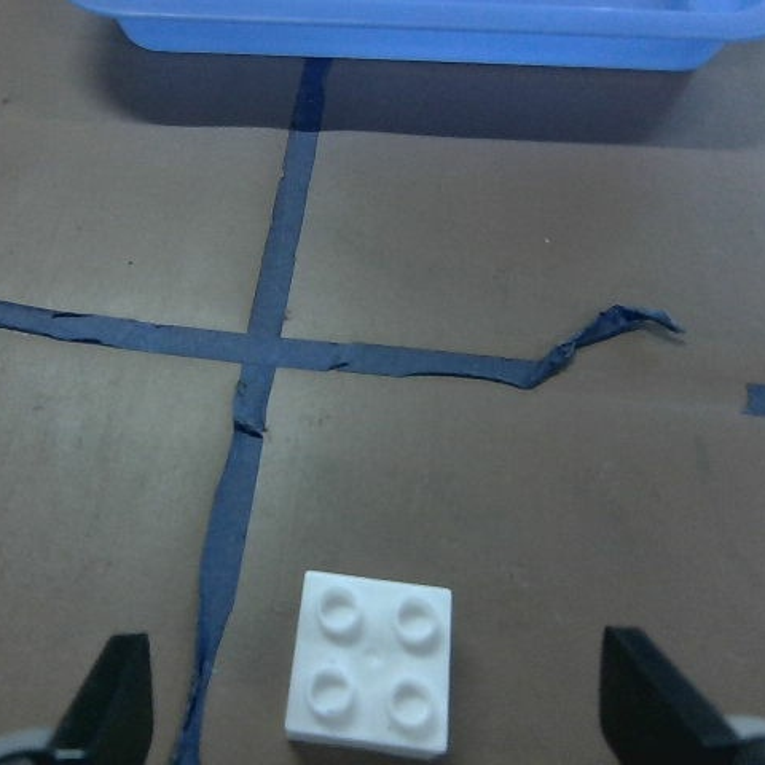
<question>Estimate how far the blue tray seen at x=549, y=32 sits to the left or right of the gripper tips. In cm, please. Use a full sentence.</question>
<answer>The off-center distance of the blue tray seen at x=549, y=32 from the gripper centerline is 6.0 centimetres to the right.</answer>
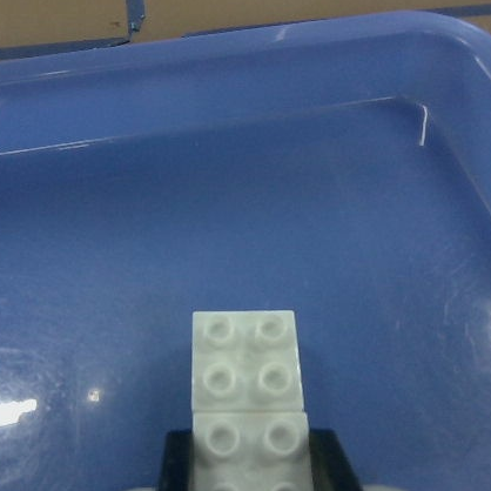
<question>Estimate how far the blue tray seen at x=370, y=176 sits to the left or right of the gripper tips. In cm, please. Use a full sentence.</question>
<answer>The off-center distance of the blue tray seen at x=370, y=176 from the gripper centerline is 5.3 centimetres to the right.</answer>
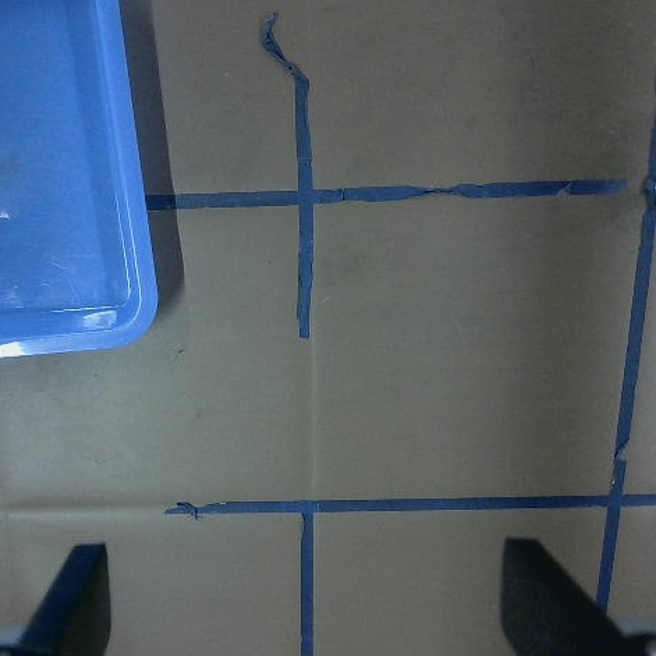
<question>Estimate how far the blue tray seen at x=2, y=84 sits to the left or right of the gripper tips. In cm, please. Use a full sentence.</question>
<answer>The off-center distance of the blue tray seen at x=2, y=84 from the gripper centerline is 18.3 centimetres to the left.</answer>
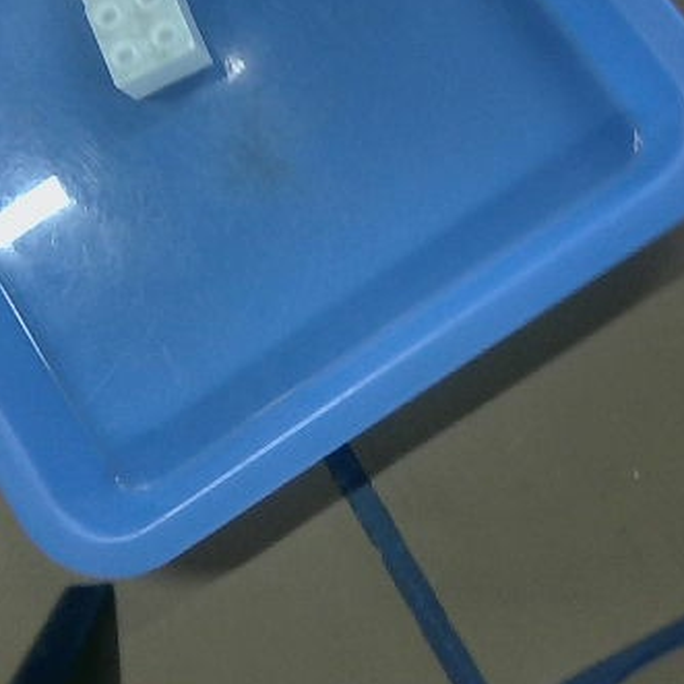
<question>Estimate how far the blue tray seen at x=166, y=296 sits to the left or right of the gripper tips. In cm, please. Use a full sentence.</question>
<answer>The off-center distance of the blue tray seen at x=166, y=296 from the gripper centerline is 7.2 centimetres to the left.</answer>
